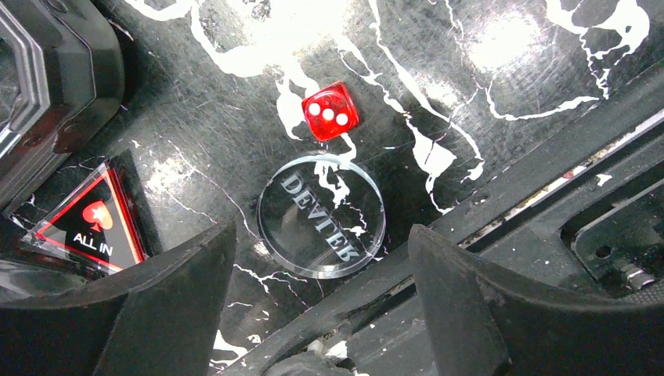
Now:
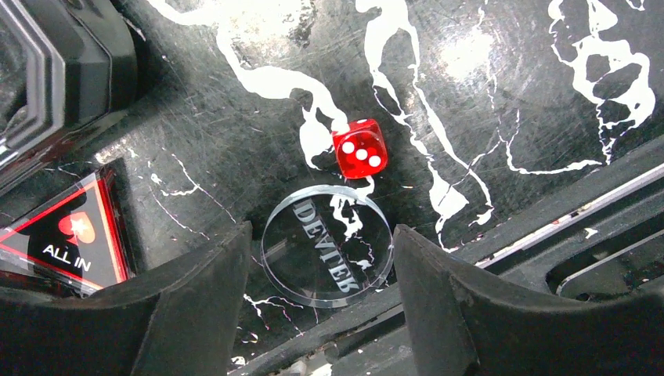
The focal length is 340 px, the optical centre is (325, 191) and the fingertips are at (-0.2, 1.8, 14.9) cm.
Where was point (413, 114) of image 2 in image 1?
[382, 73]
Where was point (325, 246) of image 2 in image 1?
[317, 215]
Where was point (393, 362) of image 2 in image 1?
[408, 337]
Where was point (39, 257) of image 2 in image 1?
[72, 245]
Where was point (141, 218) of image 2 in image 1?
[150, 204]
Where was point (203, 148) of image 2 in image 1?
[193, 132]
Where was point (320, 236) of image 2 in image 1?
[310, 206]
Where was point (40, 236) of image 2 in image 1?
[69, 225]
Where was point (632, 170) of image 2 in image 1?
[648, 106]
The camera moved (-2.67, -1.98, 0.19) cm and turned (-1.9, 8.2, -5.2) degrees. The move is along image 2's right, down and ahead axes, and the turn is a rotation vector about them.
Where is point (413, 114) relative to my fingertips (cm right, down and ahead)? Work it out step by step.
Match in image 1: (382, 73)
Lens distortion: small
With the camera's turn undone = (382, 73) rotated by (1.9, -8.2, 5.2) degrees = (344, 66)
Disparity in x = 344 − 413 = -69 px
Pixels from centre = 344 − 325 = 19 px
Depth = (focal length × move right − pixels from centre × move ahead) / disparity = (340 × (-2.67) − 19 × 0.19) / (-69) = (-907.8 − 3.61) / (-69) = -911.41 / (-69) = 13.2 cm
Right of the camera = (x − centre x) × depth / focal length = (413 − 325) × 13.2 / 340 = 3.4 cm
Down from the camera = (y − centre y) × depth / focal length = (114 − 191) × 13.2 / 340 = -3.0 cm
From the fingertips = (right, down, depth) − fingertips = (3.4, -3.0, 13.2) − (-0.2, 1.8, 14.9) = (3.6, -4.8, -1.7) cm
Is that point where the fingertips would close? no
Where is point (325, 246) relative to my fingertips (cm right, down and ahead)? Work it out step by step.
Match in image 1: (317, 215)
Lens distortion: small
With the camera's turn undone = (317, 215) rotated by (1.9, -8.2, 5.2) degrees = (266, 201)
Disparity in x = 266 − 325 = -59 px
Pixels from centre = 266 − 325 = -59 px
Depth = (focal length × move right − pixels from centre × move ahead) / disparity = (340 × (-2.67) − (-59) × 0.19) / (-59) = (-907.8 − (-11.21)) / (-59) = -896.59 / (-59) = 15.2 cm
Right of the camera = (x − centre x) × depth / focal length = (325 − 325) × 15.2 / 340 = 0.0 cm
Down from the camera = (y − centre y) × depth / focal length = (246 − 191) × 15.2 / 340 = 2.5 cm
From the fingertips = (right, down, depth) − fingertips = (0.0, 2.5, 15.2) − (-0.2, 1.8, 14.9) = (0.2, 0.7, 0.3) cm
Is that point where the fingertips would close? yes
